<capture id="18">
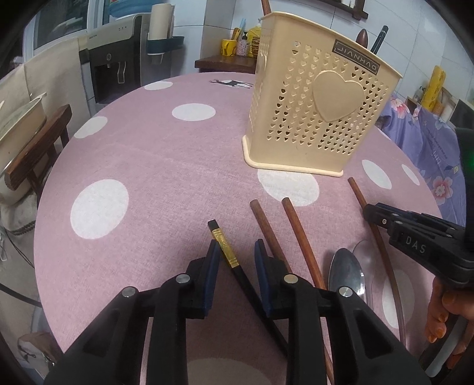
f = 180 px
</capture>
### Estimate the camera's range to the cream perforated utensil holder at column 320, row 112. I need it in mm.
Around 140 millimeters.

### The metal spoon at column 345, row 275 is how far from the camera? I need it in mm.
Around 109 millimeters.

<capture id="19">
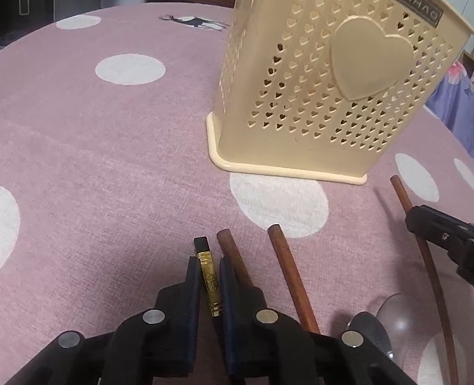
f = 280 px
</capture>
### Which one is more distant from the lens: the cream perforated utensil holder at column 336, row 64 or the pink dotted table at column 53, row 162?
The pink dotted table.

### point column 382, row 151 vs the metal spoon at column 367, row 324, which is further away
Point column 382, row 151.

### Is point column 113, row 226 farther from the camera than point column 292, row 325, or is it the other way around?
Point column 113, row 226.

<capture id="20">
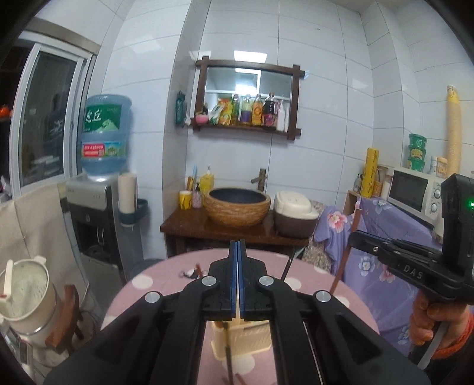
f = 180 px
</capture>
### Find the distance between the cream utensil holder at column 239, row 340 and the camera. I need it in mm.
Around 260 millimeters.

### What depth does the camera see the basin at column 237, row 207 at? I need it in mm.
Around 889 millimeters.

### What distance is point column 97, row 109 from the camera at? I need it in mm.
Around 550 millimeters.

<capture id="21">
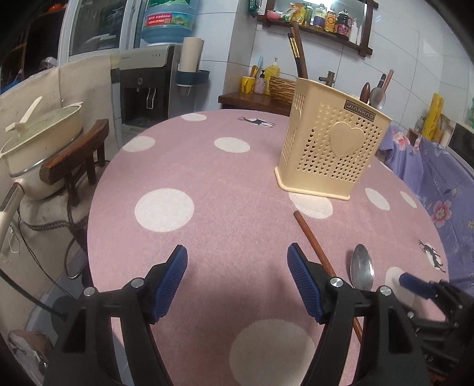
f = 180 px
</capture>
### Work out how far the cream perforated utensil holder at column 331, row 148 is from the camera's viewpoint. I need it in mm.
Around 207 millimeters.

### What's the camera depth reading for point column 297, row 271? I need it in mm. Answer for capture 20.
Around 635 millimeters.

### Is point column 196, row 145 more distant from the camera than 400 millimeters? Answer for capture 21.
No.

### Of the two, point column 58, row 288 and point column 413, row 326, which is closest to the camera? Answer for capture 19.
Point column 58, row 288.

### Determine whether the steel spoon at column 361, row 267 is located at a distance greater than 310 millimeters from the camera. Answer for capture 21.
No.

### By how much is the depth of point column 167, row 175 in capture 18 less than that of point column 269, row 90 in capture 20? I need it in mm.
948 millimeters.

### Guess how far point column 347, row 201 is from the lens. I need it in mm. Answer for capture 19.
Around 196 millimeters.

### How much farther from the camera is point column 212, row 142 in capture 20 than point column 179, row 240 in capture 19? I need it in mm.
1084 millimeters.

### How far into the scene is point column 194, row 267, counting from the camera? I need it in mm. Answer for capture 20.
Around 608 millimeters.

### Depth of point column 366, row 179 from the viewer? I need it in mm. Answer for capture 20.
Around 1061 millimeters.

